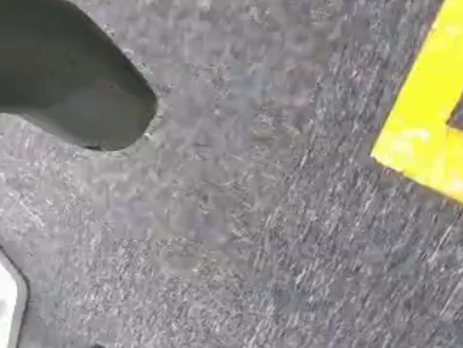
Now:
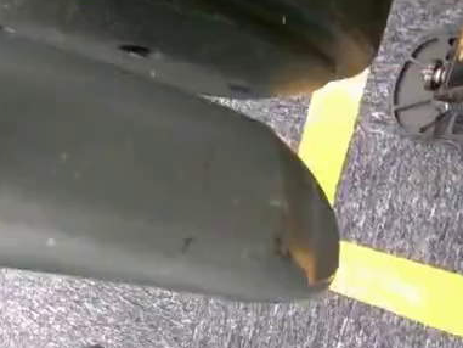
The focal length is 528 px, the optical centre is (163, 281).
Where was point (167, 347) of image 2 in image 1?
[233, 231]
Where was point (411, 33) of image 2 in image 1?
out of view
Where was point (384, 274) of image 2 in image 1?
out of view
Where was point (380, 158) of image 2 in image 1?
out of view
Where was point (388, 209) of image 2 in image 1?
out of view
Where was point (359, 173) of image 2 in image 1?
out of view
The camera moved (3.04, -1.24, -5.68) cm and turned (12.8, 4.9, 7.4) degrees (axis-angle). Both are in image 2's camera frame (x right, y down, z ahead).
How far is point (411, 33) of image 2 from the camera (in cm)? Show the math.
Same point in image 1: out of view, so can't triangulate
Depth by eye: about 55.1 cm
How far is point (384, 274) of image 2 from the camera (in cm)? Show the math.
Same point in image 1: out of view, so can't triangulate
Depth by eye: about 58.6 cm
